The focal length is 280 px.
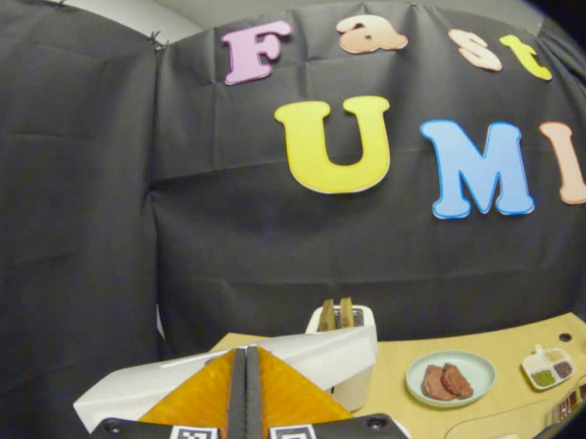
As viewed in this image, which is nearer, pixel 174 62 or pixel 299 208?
pixel 299 208

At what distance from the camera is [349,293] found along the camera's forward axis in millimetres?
743

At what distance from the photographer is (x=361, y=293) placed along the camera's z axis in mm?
734

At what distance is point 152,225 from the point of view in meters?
0.926

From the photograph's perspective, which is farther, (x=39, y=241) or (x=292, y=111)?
(x=292, y=111)

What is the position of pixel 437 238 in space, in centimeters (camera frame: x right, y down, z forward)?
(40.5, 5.3, 67.9)

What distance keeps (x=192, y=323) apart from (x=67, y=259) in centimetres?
50.7

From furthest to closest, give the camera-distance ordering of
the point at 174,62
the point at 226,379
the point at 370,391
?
1. the point at 174,62
2. the point at 370,391
3. the point at 226,379

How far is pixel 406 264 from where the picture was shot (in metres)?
0.702

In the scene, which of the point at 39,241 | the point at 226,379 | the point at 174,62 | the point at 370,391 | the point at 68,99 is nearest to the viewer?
the point at 226,379

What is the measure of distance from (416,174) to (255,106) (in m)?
0.559

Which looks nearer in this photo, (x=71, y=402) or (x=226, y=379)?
(x=226, y=379)

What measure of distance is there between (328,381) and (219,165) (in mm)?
822

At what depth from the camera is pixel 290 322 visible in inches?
30.72

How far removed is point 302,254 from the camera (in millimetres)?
779

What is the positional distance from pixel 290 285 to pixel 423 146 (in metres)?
0.606

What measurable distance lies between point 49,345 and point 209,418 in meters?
0.806

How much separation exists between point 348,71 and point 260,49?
36.3cm

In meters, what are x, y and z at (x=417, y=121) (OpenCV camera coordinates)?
(0.382, -0.326, 0.698)

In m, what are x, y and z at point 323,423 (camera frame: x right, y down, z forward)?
(0.014, 0.074, 0.064)

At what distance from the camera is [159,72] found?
982mm

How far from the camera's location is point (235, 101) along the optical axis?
0.857m

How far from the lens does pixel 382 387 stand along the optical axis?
16.89 inches
